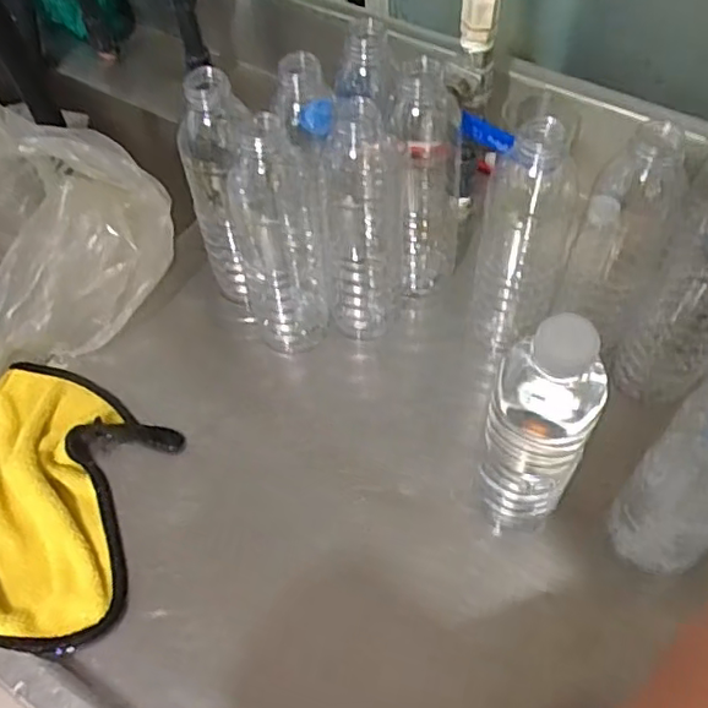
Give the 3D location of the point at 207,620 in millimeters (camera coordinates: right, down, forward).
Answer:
(-97, 177, 483)

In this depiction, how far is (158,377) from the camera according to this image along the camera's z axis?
597 millimetres

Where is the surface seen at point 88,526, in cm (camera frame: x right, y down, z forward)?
(-19.2, 12.5, 52.5)

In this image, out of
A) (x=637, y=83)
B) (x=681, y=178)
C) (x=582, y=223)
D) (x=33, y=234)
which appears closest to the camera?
(x=681, y=178)

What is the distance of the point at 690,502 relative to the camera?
412 millimetres

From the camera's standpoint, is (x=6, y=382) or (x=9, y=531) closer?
(x=9, y=531)

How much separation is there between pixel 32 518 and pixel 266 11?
1.784 feet

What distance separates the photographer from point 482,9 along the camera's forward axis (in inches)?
20.47

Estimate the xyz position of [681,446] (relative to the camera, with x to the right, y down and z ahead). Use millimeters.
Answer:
(181, 51, 401)

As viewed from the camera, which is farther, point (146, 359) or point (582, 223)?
point (146, 359)

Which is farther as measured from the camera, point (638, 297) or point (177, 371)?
point (177, 371)

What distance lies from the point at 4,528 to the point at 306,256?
12.14 inches

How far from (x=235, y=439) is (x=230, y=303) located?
5.40 inches

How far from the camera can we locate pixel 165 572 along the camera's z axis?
50.9cm

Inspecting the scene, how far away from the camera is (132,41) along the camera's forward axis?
87.6 cm

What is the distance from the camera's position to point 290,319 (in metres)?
0.601

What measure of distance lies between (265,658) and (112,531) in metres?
0.149

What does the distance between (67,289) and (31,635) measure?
26.7 cm

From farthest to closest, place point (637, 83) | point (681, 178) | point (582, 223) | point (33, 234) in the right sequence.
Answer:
1. point (637, 83)
2. point (33, 234)
3. point (582, 223)
4. point (681, 178)

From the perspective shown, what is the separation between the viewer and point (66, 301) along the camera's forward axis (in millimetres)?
597

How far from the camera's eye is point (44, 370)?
0.612 meters

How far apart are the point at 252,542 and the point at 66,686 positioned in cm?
14.7

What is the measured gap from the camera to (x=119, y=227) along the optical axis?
1.909 ft
